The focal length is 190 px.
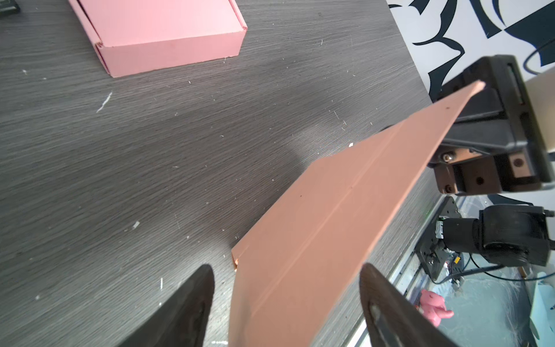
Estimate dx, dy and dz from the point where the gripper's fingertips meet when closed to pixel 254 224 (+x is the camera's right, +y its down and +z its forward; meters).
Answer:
(-0.035, 0.015, 0.141)

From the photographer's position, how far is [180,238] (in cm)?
19.8

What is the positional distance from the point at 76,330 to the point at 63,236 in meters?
0.070

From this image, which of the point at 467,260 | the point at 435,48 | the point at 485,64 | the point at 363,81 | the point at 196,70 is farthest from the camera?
the point at 435,48

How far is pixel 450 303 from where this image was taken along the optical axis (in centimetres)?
38.8

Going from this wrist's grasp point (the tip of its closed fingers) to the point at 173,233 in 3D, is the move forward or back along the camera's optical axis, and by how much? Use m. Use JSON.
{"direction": "forward", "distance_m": 0.102}

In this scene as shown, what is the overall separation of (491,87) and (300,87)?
0.225 meters

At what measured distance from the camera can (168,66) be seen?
22.2 centimetres

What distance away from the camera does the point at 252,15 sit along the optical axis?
0.983 feet

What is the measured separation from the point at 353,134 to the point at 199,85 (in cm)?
26.1

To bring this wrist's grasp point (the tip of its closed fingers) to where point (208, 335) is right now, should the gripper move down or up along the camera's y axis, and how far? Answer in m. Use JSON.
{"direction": "down", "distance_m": 0.108}

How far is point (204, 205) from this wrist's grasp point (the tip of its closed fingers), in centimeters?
15.0

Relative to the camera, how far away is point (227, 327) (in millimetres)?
203

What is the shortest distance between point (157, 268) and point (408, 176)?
0.723ft

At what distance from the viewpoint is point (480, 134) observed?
0.456ft

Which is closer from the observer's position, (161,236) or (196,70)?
(161,236)

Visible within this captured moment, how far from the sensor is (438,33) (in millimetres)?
526

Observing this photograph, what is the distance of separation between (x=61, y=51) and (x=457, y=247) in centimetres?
63.5

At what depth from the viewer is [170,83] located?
22.3 centimetres

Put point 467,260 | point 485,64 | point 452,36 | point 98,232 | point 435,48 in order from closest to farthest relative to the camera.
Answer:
1. point 485,64
2. point 98,232
3. point 467,260
4. point 452,36
5. point 435,48

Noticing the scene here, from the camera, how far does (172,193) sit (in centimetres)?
20.3

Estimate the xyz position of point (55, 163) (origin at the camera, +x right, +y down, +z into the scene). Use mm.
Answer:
(-196, -1, 166)

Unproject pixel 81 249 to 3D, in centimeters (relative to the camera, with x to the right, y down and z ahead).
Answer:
(-17.2, 6.6, 16.4)

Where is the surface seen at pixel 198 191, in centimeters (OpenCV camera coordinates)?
(-9.6, 2.7, 21.5)

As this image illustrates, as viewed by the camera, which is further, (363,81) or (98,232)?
(363,81)

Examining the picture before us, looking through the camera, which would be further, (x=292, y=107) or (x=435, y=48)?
(x=435, y=48)

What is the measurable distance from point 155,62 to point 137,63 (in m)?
0.017
